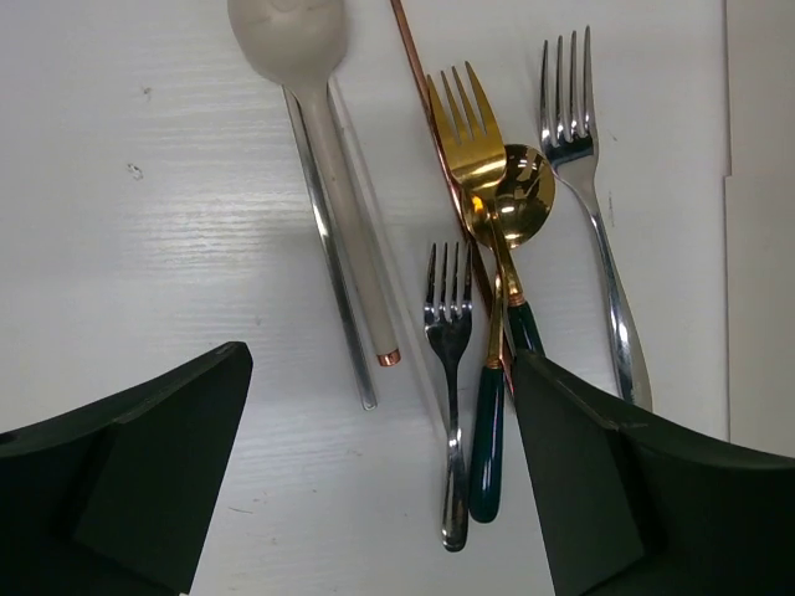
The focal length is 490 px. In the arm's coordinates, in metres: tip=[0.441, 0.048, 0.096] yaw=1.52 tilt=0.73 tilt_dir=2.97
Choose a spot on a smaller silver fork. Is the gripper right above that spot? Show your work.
Smaller silver fork: at (449, 323)
Going straight down, the gripper lands at: (367, 312)
Error right in the picture ≈ 0.038 m
Error up in the picture ≈ -0.005 m
Picture right, in the arm's axes = (cos(yaw), sin(yaw)) = (cos(1.52), sin(1.52)) = (0.051, 0.999)
Picture up, in the arm's axes = (-sin(yaw), cos(yaw)) = (-0.999, 0.051)
Move = error right × picture right + error up × picture up = 0.038 × (0.051, 0.999) + (-0.005) × (-0.999, 0.051) = (0.007, 0.038) m
New position = tip + move = (0.441, 0.048) + (0.007, 0.038) = (0.448, 0.086) m
Length of the move = √(0.007² + 0.038²) = 0.039 m
Lined up (within 0.02 m)? 0.039 ≥ 0.02, so no
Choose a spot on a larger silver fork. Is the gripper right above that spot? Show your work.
Larger silver fork: at (569, 139)
Going straight down, the gripper lands at: (367, 312)
Error right in the picture ≈ 0.091 m
Error up in the picture ≈ 0.079 m
Picture right, in the arm's axes = (cos(yaw), sin(yaw)) = (cos(1.52), sin(1.52)) = (0.051, 0.999)
Picture up, in the arm's axes = (-sin(yaw), cos(yaw)) = (-0.999, 0.051)
Move = error right × picture right + error up × picture up = 0.091 × (0.051, 0.999) + 0.079 × (-0.999, 0.051) = (-0.074, 0.095) m
New position = tip + move = (0.441, 0.048) + (-0.074, 0.095) = (0.367, 0.143) m
Length of the move = √((-0.074)² + 0.095²) = 0.120 m
Lined up (within 0.02 m)? 0.120 ≥ 0.02, so no
